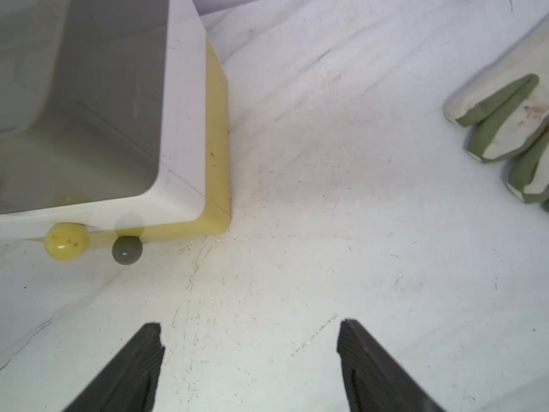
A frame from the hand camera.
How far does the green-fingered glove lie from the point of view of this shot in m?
Approximately 0.243 metres

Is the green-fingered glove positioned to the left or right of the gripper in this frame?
Right

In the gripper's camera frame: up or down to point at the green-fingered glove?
Up

